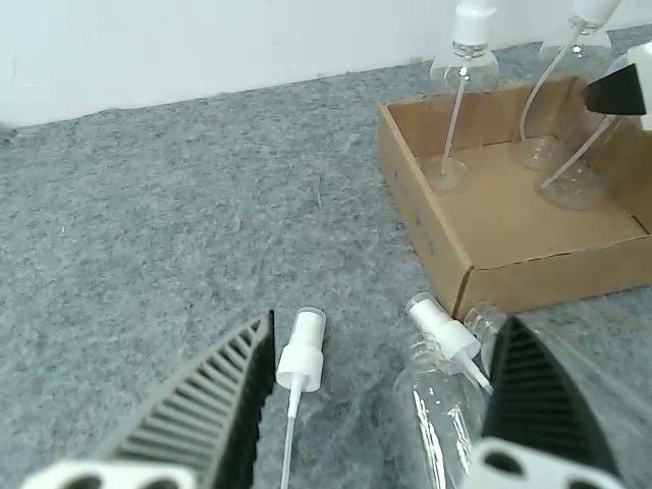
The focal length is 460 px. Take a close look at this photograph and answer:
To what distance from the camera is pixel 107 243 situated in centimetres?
28.8

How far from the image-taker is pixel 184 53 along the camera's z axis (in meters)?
0.416

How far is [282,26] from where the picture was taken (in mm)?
417

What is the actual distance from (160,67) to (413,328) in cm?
33.7

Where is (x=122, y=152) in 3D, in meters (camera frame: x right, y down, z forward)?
(-0.154, -0.073, 0.351)

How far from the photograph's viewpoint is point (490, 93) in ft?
0.986

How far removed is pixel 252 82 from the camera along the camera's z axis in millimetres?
442

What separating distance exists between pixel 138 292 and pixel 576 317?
0.238m

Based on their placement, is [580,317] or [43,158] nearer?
[580,317]

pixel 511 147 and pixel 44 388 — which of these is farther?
pixel 511 147

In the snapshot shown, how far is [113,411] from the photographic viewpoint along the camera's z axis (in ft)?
0.731

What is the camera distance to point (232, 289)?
260mm

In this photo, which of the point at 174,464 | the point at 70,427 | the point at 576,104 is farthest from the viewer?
the point at 576,104

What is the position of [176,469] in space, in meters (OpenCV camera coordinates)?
(-0.024, 0.035, 0.074)

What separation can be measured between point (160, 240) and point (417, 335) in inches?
6.51

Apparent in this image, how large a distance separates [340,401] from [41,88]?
1.286 feet

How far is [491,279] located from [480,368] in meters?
0.043

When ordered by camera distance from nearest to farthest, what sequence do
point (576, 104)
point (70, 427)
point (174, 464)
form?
point (174, 464), point (70, 427), point (576, 104)

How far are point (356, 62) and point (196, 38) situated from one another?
14.9cm

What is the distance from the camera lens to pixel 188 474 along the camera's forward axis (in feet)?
0.240

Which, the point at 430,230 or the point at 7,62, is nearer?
the point at 430,230

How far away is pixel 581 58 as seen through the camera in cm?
29.3

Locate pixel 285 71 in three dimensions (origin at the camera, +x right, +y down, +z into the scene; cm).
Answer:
(-3.8, -17.0, 44.1)
